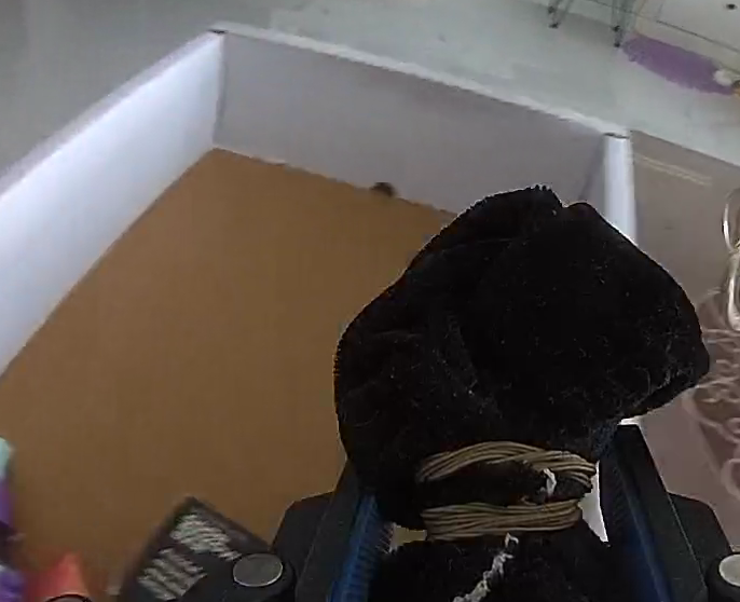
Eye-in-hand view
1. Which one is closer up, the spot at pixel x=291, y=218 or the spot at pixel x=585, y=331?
The spot at pixel x=585, y=331
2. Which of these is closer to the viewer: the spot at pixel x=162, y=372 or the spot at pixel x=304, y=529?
The spot at pixel x=304, y=529
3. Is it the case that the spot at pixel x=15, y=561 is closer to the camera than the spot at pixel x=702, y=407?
Yes
